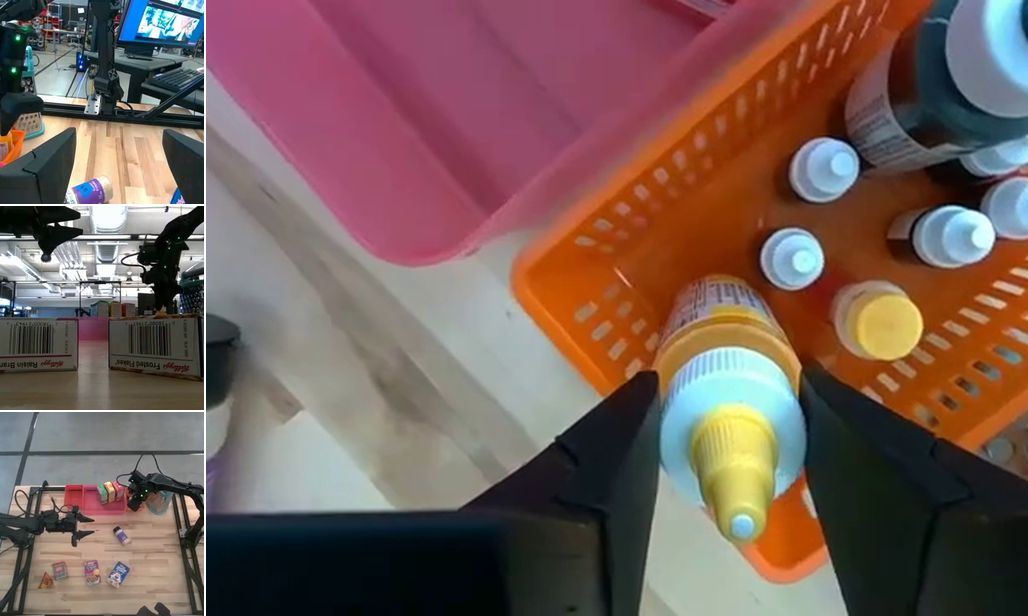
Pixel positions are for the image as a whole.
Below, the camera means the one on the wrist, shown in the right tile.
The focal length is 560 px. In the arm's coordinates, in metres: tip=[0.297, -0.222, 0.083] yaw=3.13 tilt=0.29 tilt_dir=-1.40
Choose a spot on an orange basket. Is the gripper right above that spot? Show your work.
Orange basket: at (655, 273)
Where the gripper would land: (742, 401)
Offset right in the image ≈ -0.026 m
Offset up in the image ≈ 0.024 m
Image right, in the arm's axes = (cos(yaw), sin(yaw)) = (cos(3.13), sin(3.13)) = (-1.000, 0.012)
Image up, in the arm's axes = (-sin(yaw), cos(yaw)) = (-0.012, -1.000)
Move = offset right × image right + offset up × image up = -0.026 × (-1.000, 0.012) + 0.024 × (-0.012, -1.000) = (0.026, -0.024) m
Target = tip + move = (0.297, -0.222) + (0.026, -0.024) = (0.323, -0.246) m
Length of the move = √(0.026² + (-0.024)²) = 0.035 m
Lined up (within 0.02 m)? 0.035 ≥ 0.02, so no
